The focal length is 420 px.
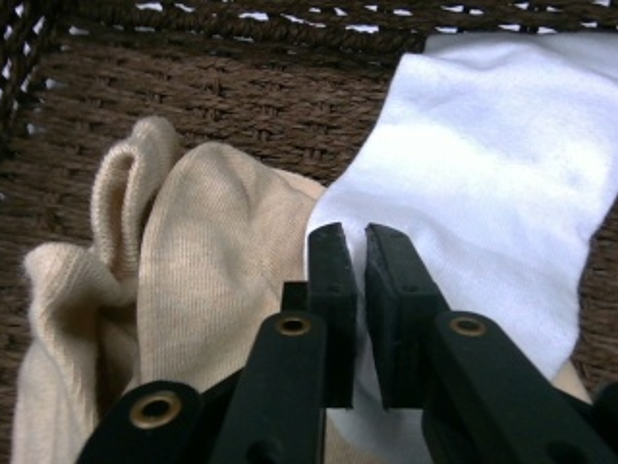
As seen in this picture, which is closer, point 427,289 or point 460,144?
point 427,289

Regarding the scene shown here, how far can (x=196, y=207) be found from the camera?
0.386 feet

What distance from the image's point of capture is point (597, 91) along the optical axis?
0.385 ft

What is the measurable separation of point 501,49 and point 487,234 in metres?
0.066

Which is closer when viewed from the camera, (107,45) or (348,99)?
(348,99)

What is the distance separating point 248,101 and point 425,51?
0.074 metres

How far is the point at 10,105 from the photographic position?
180 millimetres

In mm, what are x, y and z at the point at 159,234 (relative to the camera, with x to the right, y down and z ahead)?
(-39, 1, 109)

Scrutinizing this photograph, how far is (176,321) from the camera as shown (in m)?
0.107

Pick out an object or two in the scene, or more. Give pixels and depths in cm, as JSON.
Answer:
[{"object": "beige sock", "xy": [188, 281], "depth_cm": 11.1}, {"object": "white sock", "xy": [508, 174], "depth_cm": 12.0}]

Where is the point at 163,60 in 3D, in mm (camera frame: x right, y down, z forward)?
(-66, -77, 190)

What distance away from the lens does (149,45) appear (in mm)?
194

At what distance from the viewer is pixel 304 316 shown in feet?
0.240

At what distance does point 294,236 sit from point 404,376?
0.053 metres

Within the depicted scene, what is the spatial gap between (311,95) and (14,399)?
0.161 metres

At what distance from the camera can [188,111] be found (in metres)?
0.181

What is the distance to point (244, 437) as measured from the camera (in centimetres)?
4.8
